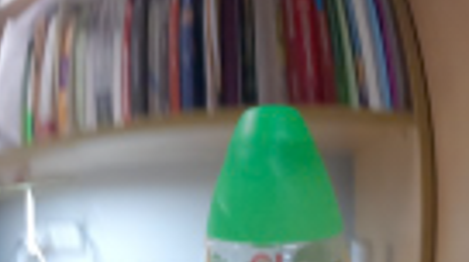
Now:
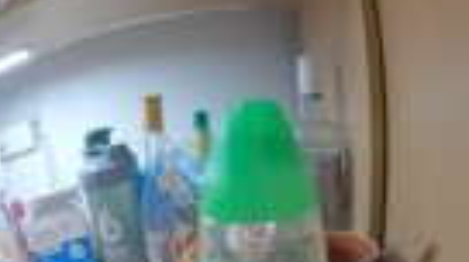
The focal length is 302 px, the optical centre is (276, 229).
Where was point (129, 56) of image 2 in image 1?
[182, 182]
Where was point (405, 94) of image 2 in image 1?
out of view
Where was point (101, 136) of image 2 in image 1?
out of view
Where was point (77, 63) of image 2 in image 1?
[128, 177]
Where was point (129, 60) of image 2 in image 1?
[182, 186]
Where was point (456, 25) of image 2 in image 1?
out of view
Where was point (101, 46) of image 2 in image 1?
[153, 164]
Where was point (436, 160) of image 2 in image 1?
out of view
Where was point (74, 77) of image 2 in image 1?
[125, 191]
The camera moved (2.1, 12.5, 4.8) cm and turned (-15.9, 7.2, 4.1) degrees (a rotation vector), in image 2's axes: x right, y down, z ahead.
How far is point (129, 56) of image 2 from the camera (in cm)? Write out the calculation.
Match in image 1: (182, 182)
Lens distortion: too large to triangulate
Depth: about 54.2 cm
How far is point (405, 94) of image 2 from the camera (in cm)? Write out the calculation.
Match in image 1: out of view, so can't triangulate
Depth: about 26.3 cm
